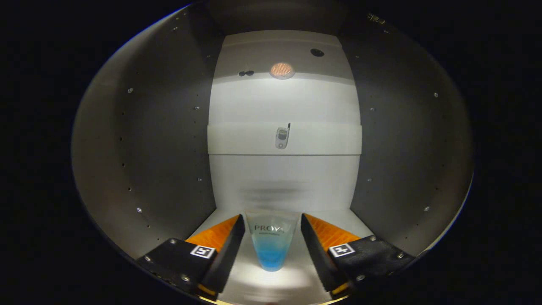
distance camera the spot at pixel column 345, row 103
A rough figure will do.
Answer:
Maybe 25cm.
How much deeper does the spot at pixel column 277, row 126 sit in the image than the spot at pixel column 157, row 159? A rough figure will do.
Answer:
The spot at pixel column 277, row 126 sits 13cm further back.
the depth at the small round lamp at column 282, row 70? A rough figure will do.
Answer:
The camera is 25cm from the small round lamp at column 282, row 70.
The spot at pixel column 214, row 181 is how far from the camera? A rough figure will do.
Answer:
Roughly 28cm.
What distance separates the spot at pixel column 365, row 111 from the camera? A rough figure will do.
Answer:
Depth: 23cm.
What's the length of the vector from the spot at pixel column 365, row 111 to the small round lamp at column 282, row 70? A rough figure will do.
Answer:
It comes to 21cm.
So how far away from us is the spot at pixel column 356, row 103 in this picture? A rough figure will do.
Answer:
25cm or so.
How far back from the lens is the spot at pixel column 354, row 103? A rough figure will do.
Answer:
Roughly 25cm.
